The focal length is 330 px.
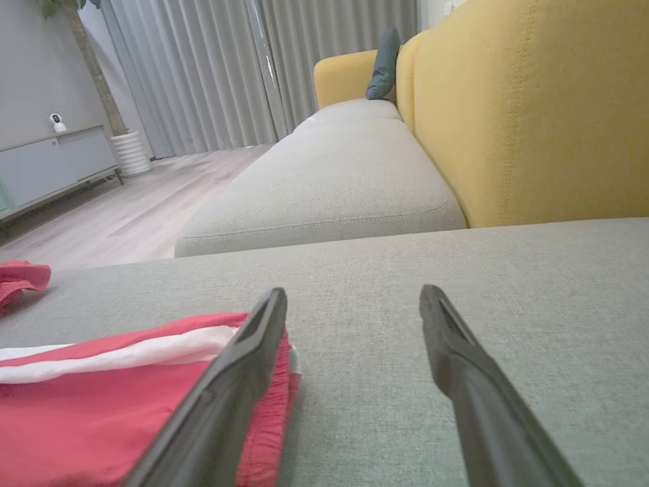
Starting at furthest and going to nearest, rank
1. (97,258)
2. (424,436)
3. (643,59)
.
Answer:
(97,258), (643,59), (424,436)

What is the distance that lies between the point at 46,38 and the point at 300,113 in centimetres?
217.3

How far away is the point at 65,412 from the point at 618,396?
32.2 cm

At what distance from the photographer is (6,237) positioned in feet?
7.038

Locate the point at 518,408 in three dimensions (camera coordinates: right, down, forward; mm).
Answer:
(38, 32, 60)

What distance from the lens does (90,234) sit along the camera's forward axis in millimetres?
1912

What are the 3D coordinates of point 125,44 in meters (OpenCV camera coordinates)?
(-2.011, -2.014, 3.600)

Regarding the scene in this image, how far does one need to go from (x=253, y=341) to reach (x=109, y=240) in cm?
197.6

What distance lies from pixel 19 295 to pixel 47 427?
32.2 cm

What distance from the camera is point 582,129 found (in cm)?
41.4

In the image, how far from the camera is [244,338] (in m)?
0.090

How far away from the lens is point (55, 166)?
7.894 feet

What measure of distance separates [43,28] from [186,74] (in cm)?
118.2

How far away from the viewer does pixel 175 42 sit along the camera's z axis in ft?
11.595

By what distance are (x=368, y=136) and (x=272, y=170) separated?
378mm

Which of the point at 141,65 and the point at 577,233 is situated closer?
the point at 577,233

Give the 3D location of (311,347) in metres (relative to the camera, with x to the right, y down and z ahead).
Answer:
(-0.009, 0.074, 0.234)

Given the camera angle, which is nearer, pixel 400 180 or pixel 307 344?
pixel 307 344

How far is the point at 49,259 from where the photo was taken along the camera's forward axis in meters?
1.667

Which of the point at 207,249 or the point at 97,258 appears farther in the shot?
the point at 97,258

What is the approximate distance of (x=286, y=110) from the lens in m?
3.686

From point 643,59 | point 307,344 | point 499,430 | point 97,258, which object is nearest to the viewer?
point 499,430

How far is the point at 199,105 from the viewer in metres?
3.772
